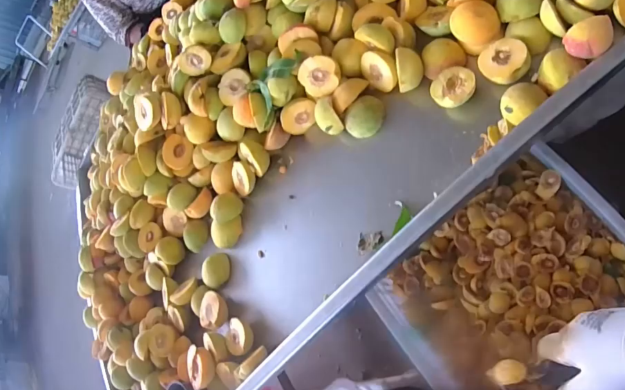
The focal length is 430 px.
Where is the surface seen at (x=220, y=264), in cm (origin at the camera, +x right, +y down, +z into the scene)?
(-15.7, 11.0, 70.1)

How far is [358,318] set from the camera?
969 mm

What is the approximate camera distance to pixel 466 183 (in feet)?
1.362

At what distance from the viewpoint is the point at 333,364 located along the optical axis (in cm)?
99.8

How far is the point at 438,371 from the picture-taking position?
22.29 inches

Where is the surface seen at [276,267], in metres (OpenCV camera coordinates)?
(-0.056, 0.106, 0.636)

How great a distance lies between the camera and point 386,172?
54.5cm

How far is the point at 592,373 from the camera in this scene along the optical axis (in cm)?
25.7

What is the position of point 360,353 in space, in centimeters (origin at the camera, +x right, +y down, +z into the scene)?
(10.6, 37.3, 95.2)

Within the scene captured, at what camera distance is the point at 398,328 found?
0.625 m

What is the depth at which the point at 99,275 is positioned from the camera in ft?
2.991

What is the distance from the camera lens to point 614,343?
0.245 metres
